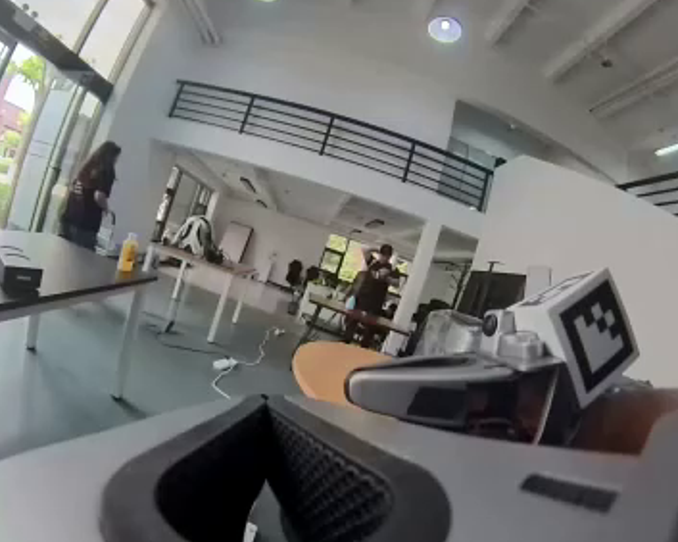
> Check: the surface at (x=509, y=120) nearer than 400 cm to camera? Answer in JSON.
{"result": false}
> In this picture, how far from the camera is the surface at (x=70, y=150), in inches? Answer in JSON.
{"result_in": 110.1}
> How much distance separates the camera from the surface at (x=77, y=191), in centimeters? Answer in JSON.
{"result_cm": 182.4}
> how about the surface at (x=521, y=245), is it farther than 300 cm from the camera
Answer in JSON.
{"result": true}
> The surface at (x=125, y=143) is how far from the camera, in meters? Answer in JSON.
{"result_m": 3.533}
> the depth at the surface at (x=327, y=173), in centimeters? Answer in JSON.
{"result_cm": 463.7}
